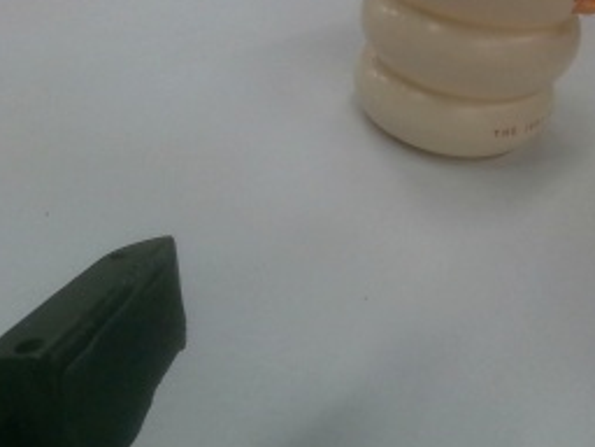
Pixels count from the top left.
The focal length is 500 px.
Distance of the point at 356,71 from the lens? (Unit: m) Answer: I'd estimate 0.252 m.
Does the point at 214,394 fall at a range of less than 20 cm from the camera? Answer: Yes.
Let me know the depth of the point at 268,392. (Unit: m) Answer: The depth is 0.152 m.
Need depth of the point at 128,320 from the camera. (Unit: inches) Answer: Close to 3.0 in.
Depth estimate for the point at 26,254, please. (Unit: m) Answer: The camera is 0.188 m from the point at 26,254.
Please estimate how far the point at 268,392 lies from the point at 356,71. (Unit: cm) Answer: ~16.7 cm
